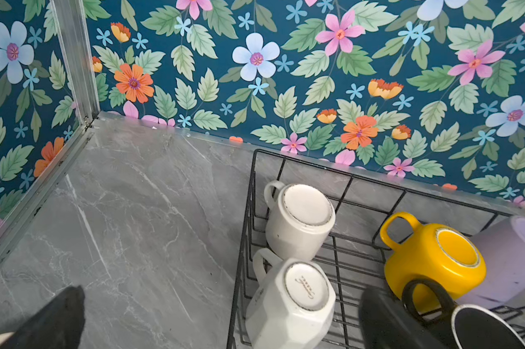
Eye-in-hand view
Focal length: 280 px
[INFO] fingers to the yellow mug at (439, 256) forward along the approach axis: 18cm.
[INFO] required lateral move for the white mug at (292, 304): Right.
[INFO] fingertip-to-lilac tumbler distance: 45cm.
[INFO] the yellow mug at (439, 256) lateral offset from jaws: 27cm to the right.
